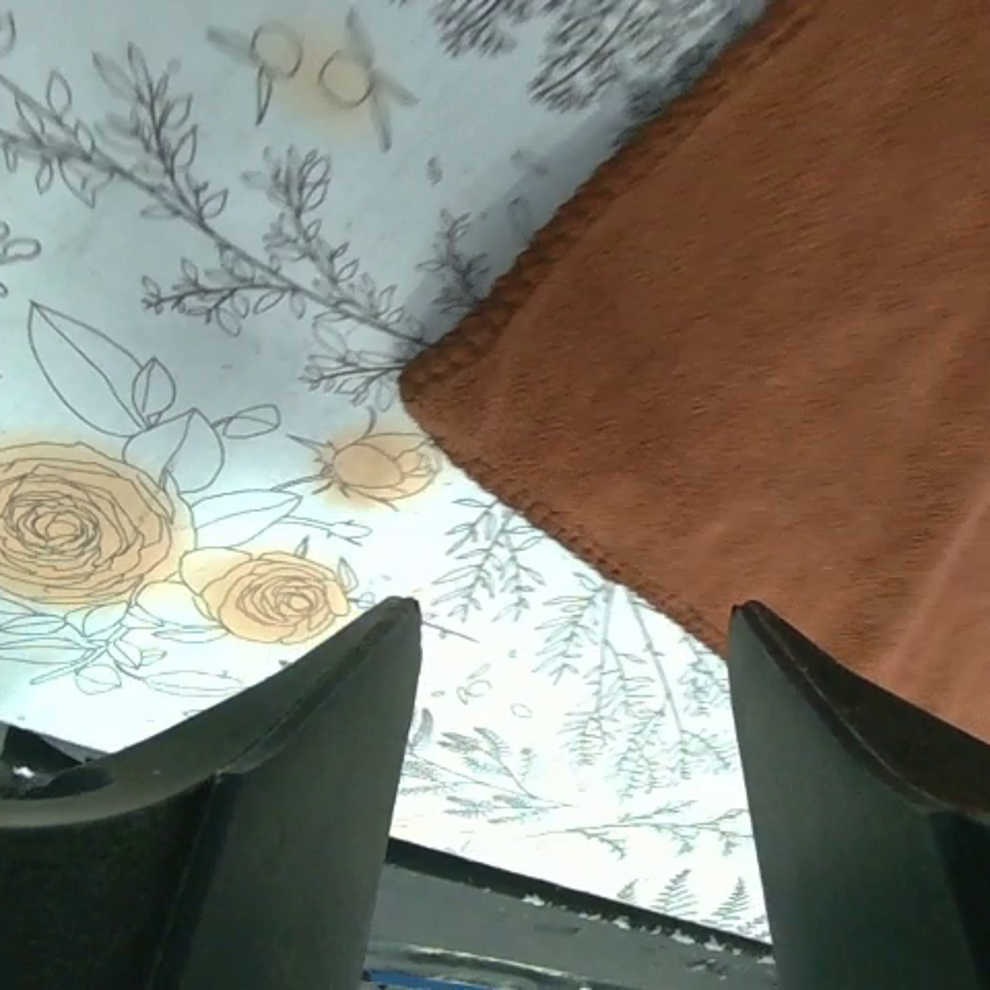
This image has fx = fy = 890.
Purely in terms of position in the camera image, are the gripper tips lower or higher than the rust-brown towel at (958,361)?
lower
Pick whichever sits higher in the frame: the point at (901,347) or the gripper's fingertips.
the point at (901,347)
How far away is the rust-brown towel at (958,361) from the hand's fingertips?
roughly 9.7 centimetres
